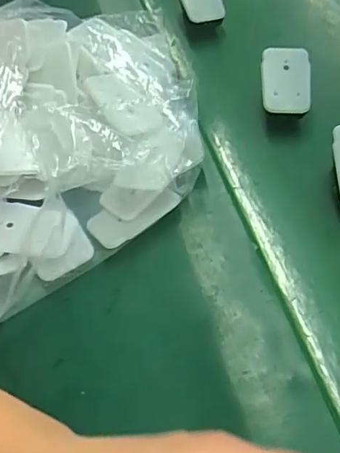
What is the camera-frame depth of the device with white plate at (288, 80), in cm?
41.9
